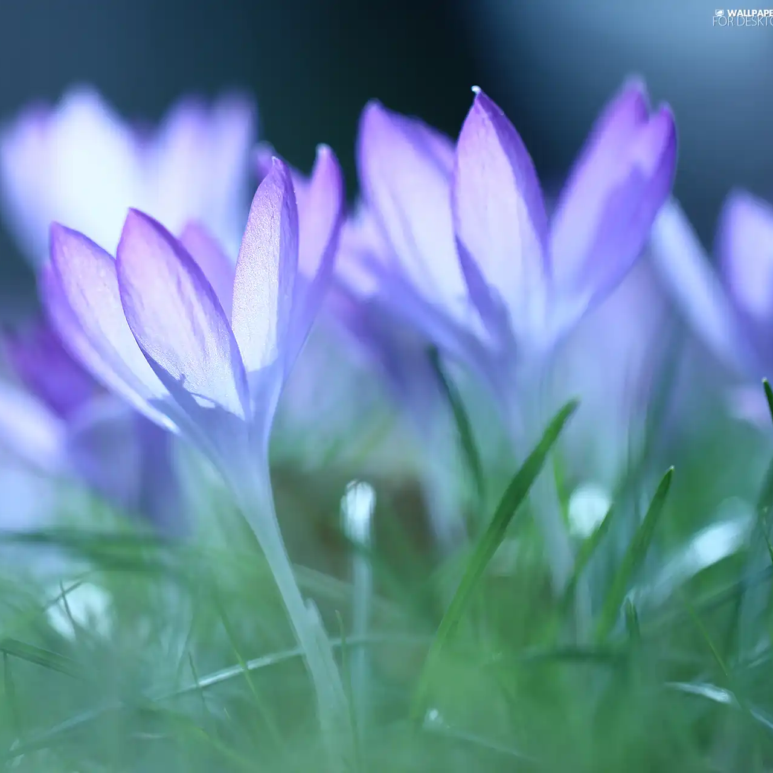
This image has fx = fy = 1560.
The longest measurement of the crocus petal seen at 501,217 is around 0.04 m.
The distance from the camera to the green grass blade seen at 487,551 is 0.24 m.
The segment joining the flower stem seen at 543,496 and the crocus petal seen at 501,217 has a length of 0.05 m.
Along the camera's viewing axis, the crocus petal seen at 501,217 is 0.24 m out.
